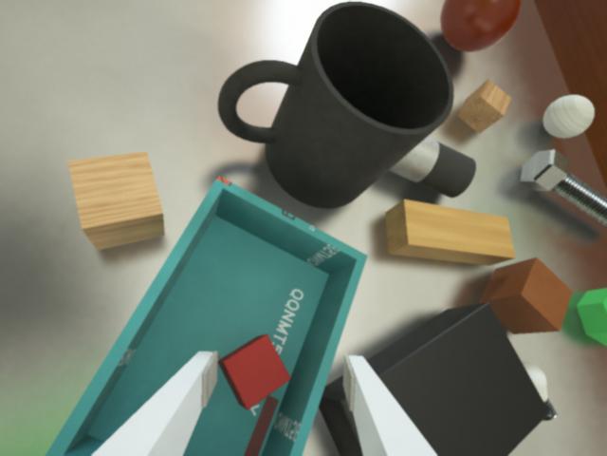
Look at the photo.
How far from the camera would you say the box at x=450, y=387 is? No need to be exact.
The picture puts the box at x=450, y=387 at a depth of 0.18 m.
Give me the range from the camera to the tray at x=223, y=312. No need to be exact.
Seen from the camera, the tray at x=223, y=312 lies at a depth of 0.19 m.
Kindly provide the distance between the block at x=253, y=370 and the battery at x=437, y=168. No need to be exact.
The estimated distance from the battery at x=437, y=168 to the block at x=253, y=370 is 0.18 m.
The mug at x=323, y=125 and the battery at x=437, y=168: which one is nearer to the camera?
Depth-wise, of the mug at x=323, y=125 and the battery at x=437, y=168, the nearer is the mug.
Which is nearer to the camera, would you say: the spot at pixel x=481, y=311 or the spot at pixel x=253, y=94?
Between the spot at pixel x=481, y=311 and the spot at pixel x=253, y=94, the one more in the foreground is the spot at pixel x=481, y=311.
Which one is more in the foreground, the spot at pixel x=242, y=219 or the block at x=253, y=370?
Between the spot at pixel x=242, y=219 and the block at x=253, y=370, the one more in the foreground is the block at x=253, y=370.
